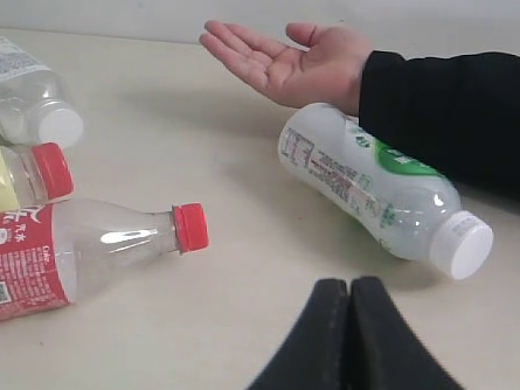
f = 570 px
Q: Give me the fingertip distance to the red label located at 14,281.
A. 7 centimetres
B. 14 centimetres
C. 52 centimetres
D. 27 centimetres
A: D
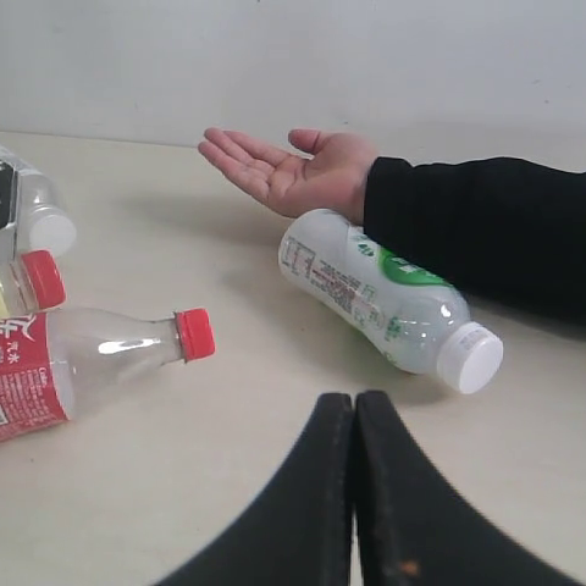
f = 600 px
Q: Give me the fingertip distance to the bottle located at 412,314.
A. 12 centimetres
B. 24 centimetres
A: B
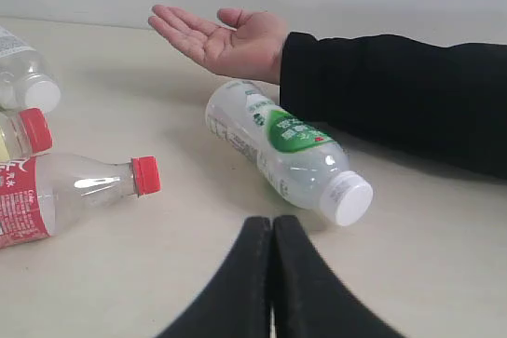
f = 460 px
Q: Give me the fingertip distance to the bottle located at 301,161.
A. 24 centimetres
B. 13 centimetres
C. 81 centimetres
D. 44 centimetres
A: A
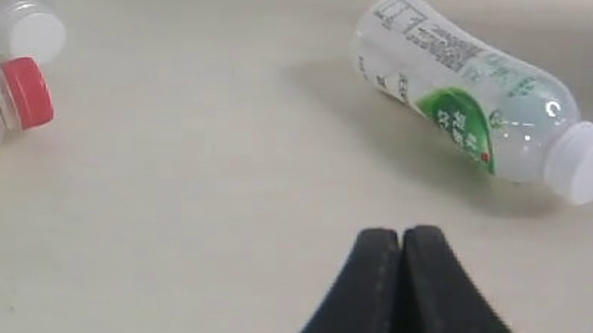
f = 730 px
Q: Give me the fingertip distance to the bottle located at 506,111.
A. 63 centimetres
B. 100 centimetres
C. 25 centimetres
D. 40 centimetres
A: C
